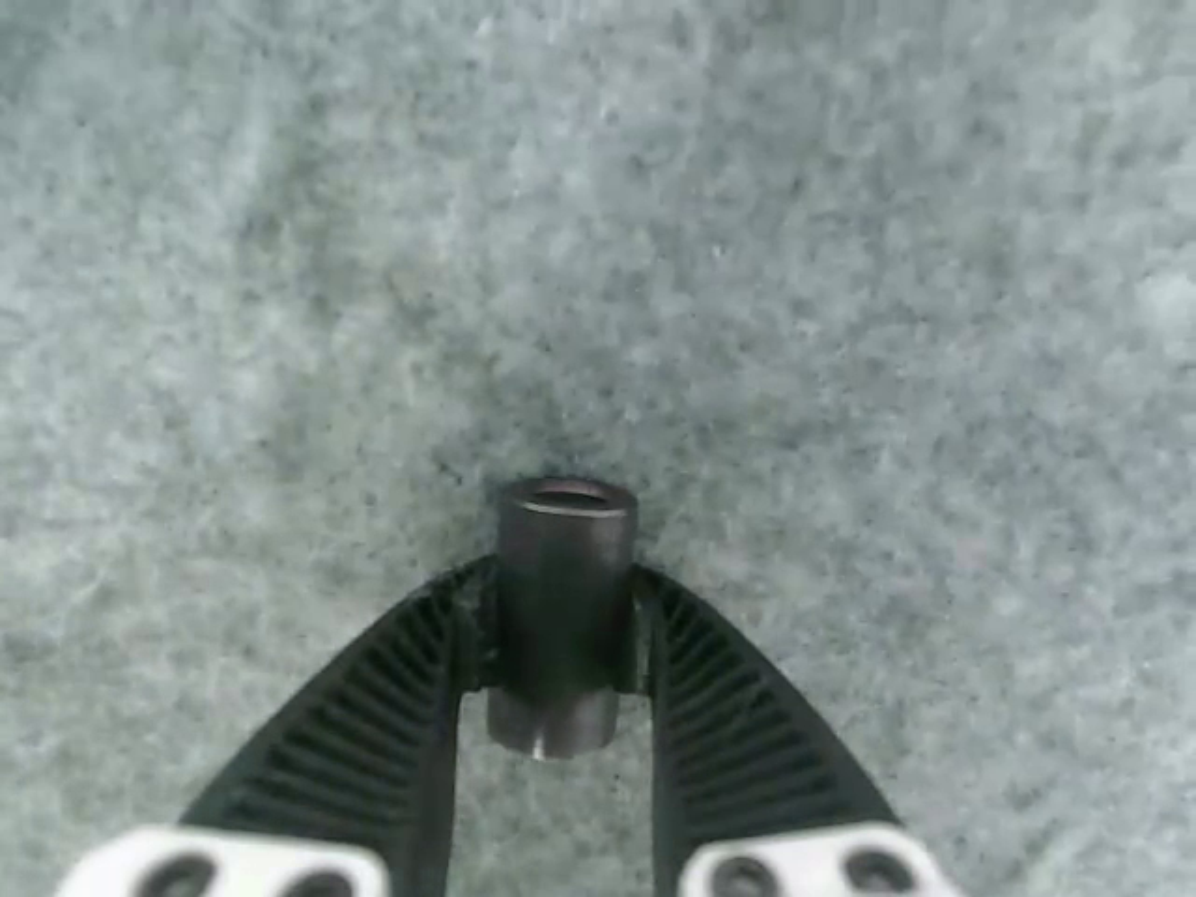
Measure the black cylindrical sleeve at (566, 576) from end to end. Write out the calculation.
Actual size ≈ 3.7 cm
Edges: (557, 758), (571, 476)
Size in the image = √((571 - 557)² + (758 - 476)²) = 282 px
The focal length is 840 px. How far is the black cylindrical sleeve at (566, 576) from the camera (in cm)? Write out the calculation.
Distance from the camera = focal length × actual size / size in the image = 840 × 3.7 / 282 = 11.0 cm
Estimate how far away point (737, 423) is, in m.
0.116
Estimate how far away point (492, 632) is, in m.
0.112
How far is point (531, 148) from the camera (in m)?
0.109
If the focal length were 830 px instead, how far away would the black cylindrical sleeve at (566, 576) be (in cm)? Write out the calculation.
Distance from the camera = focal length × actual size / size in the image = 830 × 3.7 / 282 = 10.9 cm
